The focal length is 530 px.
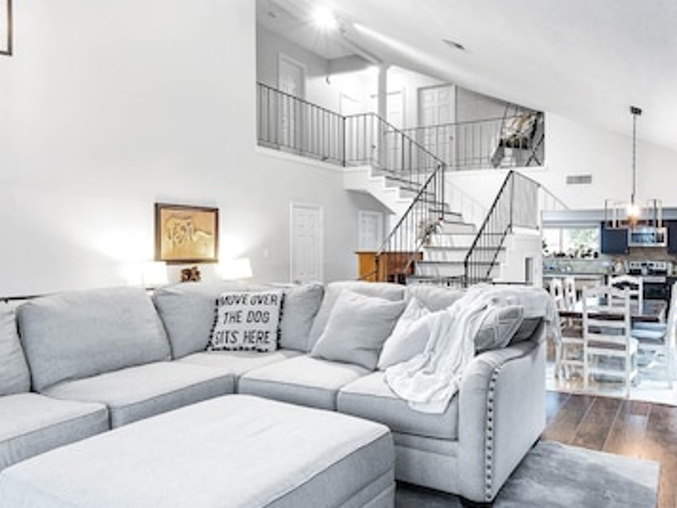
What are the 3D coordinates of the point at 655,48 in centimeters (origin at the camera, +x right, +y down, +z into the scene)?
(205, -134, 314)

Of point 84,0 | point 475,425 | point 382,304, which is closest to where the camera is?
point 475,425

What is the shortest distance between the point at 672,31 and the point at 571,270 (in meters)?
7.80

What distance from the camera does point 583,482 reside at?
2.55 m

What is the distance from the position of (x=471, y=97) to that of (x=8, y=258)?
7.70 m

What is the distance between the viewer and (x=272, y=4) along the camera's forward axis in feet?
26.4

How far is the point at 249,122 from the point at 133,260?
2263mm

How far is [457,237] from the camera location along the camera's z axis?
781cm

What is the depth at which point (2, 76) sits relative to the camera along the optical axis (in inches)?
193

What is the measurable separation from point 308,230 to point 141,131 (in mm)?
2755

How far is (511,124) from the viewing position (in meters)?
9.23

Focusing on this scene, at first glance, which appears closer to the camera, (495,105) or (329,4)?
(329,4)

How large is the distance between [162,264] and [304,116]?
4.34 metres

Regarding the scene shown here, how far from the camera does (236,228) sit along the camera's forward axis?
6.83 m

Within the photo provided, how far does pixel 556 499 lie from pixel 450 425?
2.07ft

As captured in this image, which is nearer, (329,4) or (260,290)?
(260,290)

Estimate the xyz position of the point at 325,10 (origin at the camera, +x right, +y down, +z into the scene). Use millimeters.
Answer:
(-121, -3265, 7290)

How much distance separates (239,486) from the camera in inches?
66.2

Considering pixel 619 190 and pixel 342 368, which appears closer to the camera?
pixel 342 368

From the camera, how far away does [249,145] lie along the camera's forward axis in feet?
22.8

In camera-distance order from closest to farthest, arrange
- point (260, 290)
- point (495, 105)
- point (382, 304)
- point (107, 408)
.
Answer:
1. point (107, 408)
2. point (382, 304)
3. point (260, 290)
4. point (495, 105)

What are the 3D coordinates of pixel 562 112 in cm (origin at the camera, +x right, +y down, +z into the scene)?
(331, -209, 741)

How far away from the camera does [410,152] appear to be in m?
10.3
